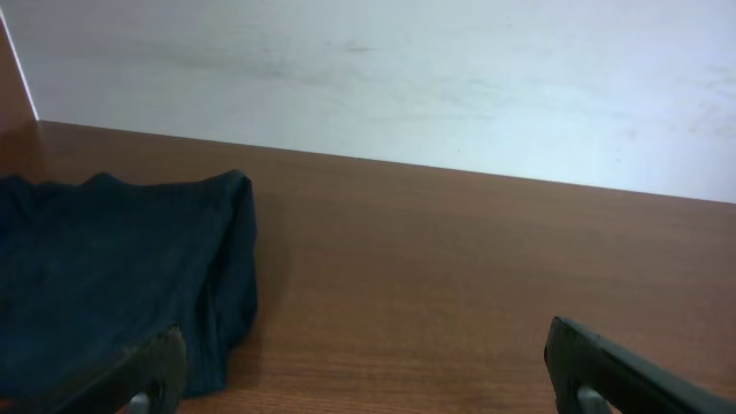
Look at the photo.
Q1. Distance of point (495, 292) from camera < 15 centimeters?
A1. no

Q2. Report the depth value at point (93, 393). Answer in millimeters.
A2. The camera is 64 millimeters from point (93, 393).

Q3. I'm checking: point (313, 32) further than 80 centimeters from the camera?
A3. no

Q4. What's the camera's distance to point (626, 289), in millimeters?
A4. Depth: 405 millimeters.

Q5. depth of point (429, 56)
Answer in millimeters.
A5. The camera is 549 millimeters from point (429, 56).

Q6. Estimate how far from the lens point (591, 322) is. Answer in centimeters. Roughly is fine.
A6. About 35 centimeters from the camera.

